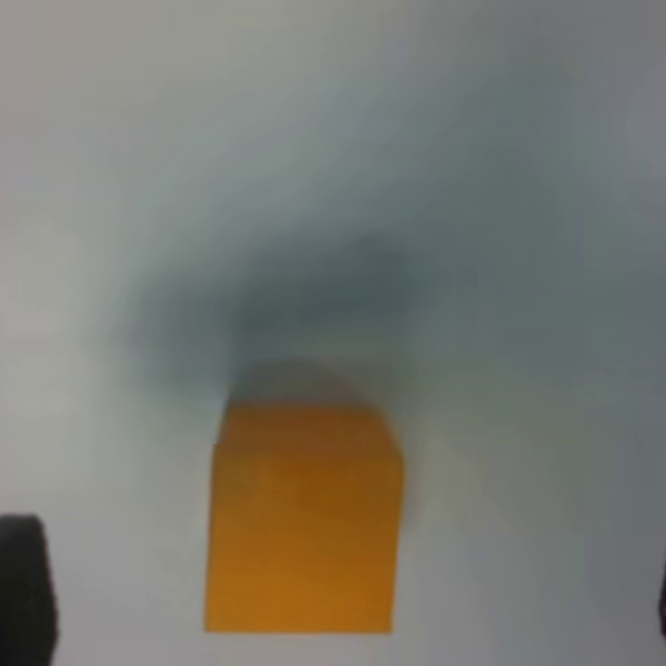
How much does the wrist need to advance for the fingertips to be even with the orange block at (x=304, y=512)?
4.3 cm
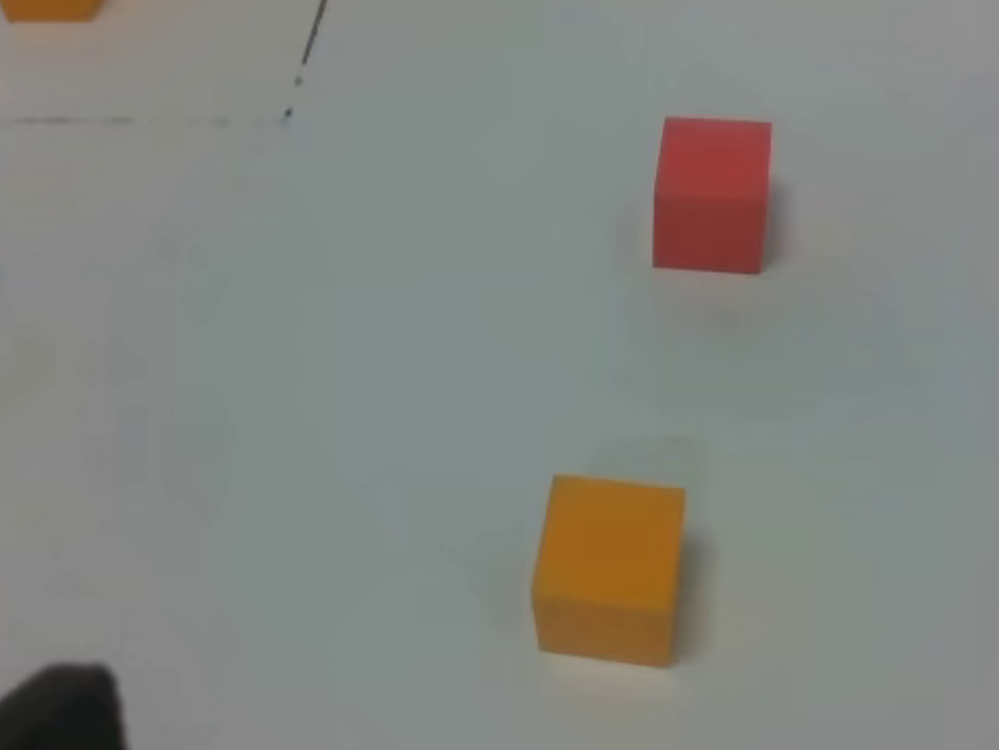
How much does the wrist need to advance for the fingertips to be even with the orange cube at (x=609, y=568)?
20.9 cm
